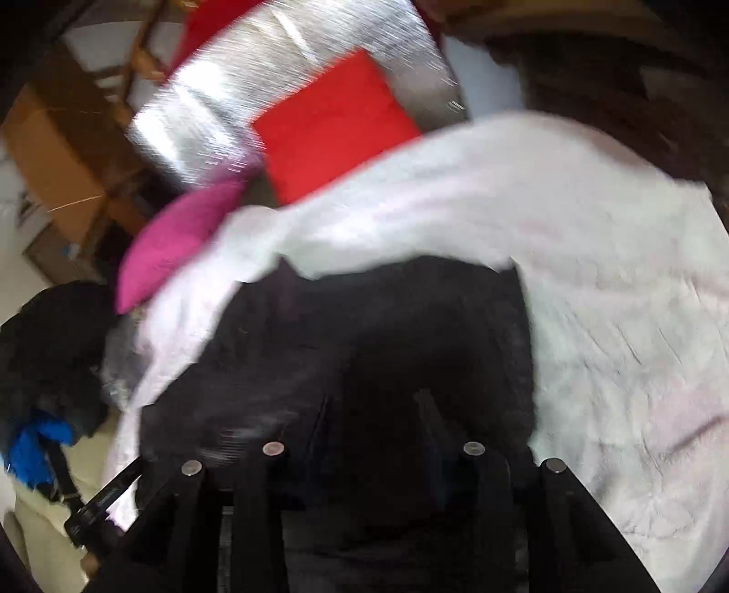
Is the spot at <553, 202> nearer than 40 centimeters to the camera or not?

yes

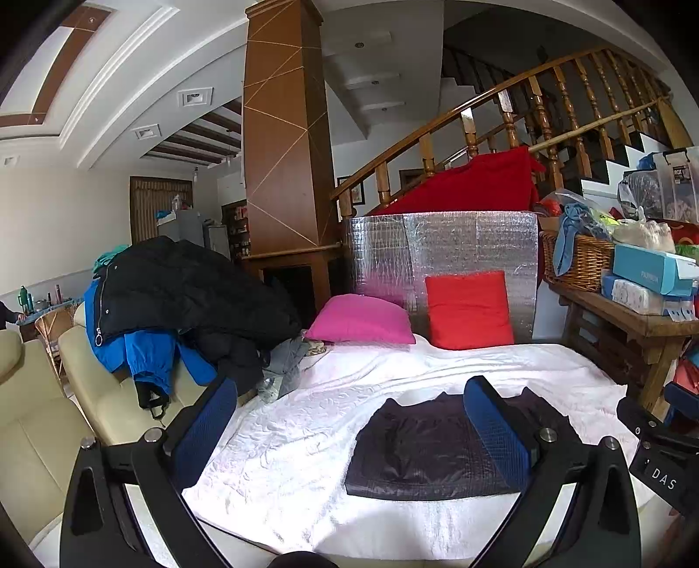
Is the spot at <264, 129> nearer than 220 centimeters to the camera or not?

yes

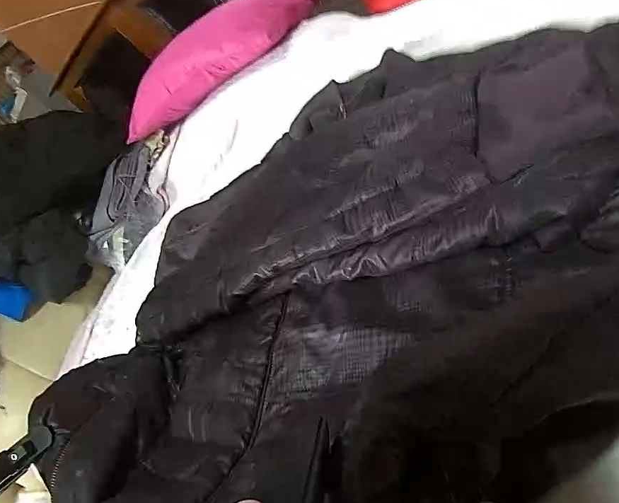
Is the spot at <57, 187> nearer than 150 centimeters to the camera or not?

yes

